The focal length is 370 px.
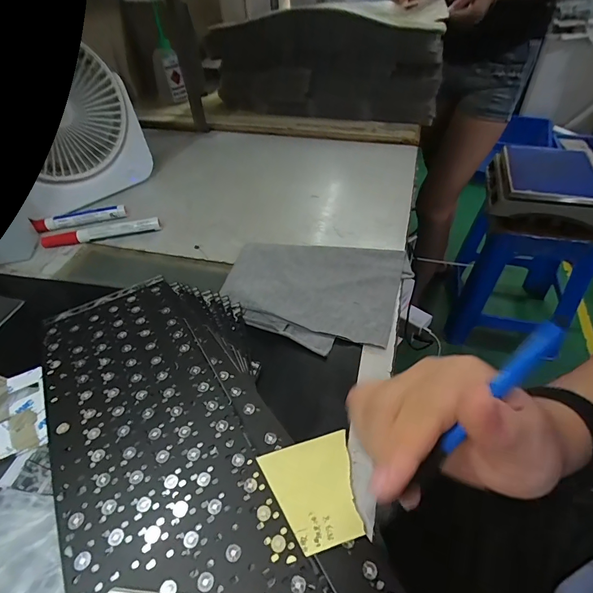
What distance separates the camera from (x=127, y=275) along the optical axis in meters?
0.419

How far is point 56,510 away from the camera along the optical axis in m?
0.233

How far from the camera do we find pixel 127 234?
0.467 m

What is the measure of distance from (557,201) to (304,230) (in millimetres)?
914

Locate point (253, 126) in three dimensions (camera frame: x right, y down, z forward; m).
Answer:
(-0.083, -0.325, 0.712)

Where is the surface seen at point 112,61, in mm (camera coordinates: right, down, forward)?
(-412, -525, 832)

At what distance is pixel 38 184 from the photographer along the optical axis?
1.555ft

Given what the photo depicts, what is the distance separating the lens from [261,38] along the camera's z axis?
650 mm

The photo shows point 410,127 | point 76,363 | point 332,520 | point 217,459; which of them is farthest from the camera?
point 410,127

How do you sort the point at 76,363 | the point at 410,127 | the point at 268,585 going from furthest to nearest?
1. the point at 410,127
2. the point at 76,363
3. the point at 268,585

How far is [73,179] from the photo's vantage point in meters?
0.501

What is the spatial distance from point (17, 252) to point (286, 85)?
21.12 inches

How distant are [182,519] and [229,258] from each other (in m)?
0.267

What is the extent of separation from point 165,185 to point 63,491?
1.441 ft

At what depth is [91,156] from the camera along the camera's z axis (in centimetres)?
50.6

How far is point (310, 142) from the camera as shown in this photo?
65.4 centimetres

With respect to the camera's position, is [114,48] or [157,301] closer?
[157,301]

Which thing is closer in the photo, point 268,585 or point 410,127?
point 268,585

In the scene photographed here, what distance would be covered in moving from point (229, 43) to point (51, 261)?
0.504 m

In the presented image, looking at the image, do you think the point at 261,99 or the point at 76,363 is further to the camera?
the point at 261,99

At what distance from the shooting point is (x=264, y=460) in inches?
10.10

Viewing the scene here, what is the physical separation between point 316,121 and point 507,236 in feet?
2.310

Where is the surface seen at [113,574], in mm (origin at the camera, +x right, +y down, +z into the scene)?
(-103, 157, 211)
